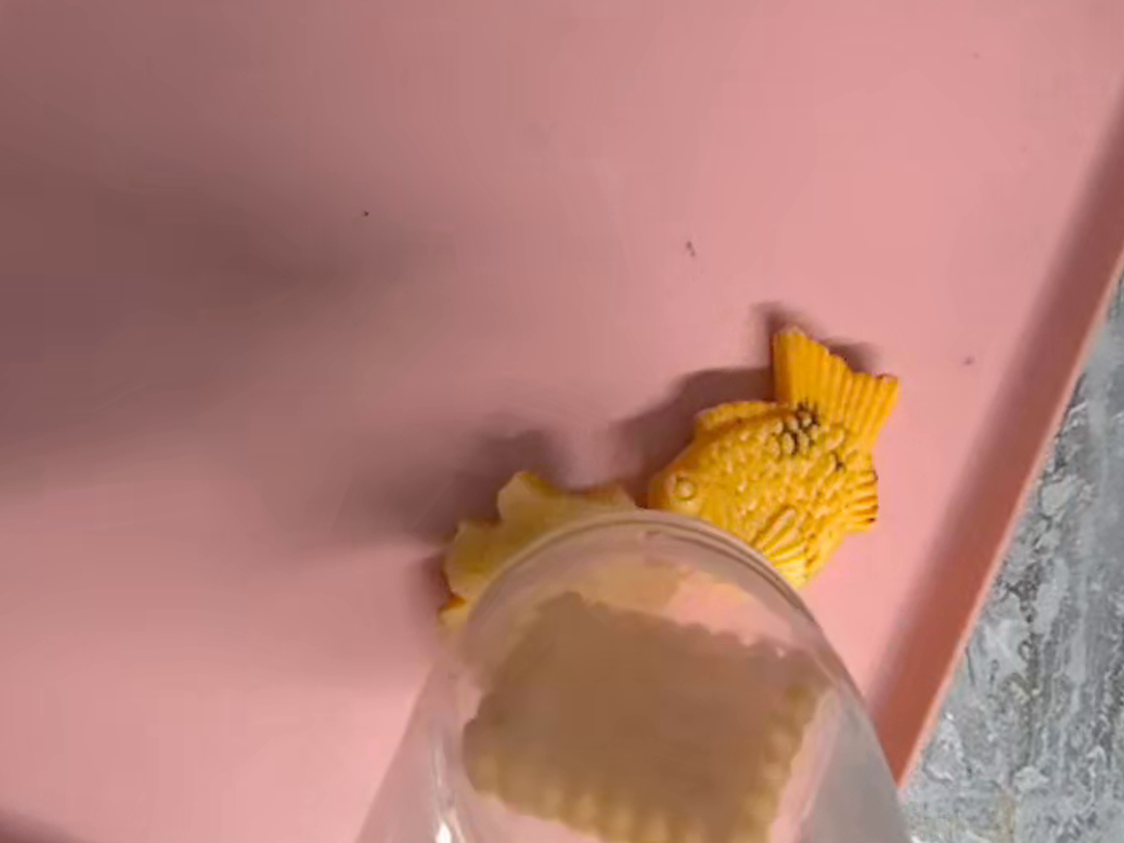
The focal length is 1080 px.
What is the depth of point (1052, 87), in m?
0.25
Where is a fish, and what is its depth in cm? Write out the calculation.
Position in the image: (773, 474)
Endpoints: (710, 408), (877, 500)
Span in the image = √((877 - 710)² + (500 - 408)²) = 191 px
True span ≈ 3.8 cm
Distance from the camera = focal length · true span / span in the image = 1080 · 3.8 / 191 = 21.5 cm
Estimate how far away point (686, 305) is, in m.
0.21
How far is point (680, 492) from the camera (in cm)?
20.7
